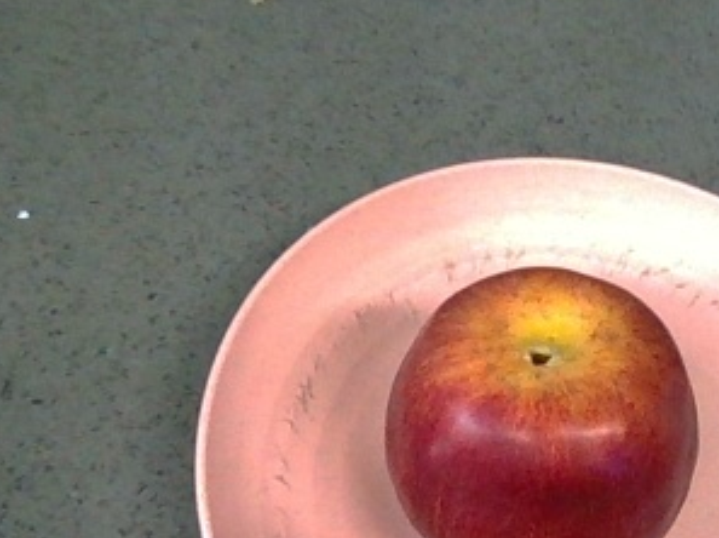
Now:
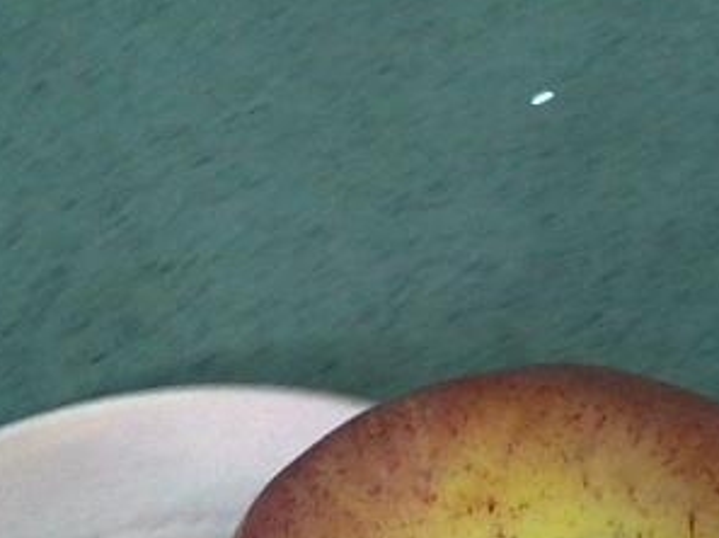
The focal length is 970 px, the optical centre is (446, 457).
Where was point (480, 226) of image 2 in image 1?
out of view
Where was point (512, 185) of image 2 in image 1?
out of view
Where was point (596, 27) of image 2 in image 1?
out of view
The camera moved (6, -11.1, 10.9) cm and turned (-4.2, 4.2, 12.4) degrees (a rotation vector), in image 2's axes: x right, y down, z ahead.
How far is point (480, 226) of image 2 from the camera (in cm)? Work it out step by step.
Match in image 1: out of view, so can't triangulate
Estimated depth ~ 27.6 cm
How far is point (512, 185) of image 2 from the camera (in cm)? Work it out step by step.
Match in image 1: out of view, so can't triangulate
Estimated depth ~ 28.5 cm
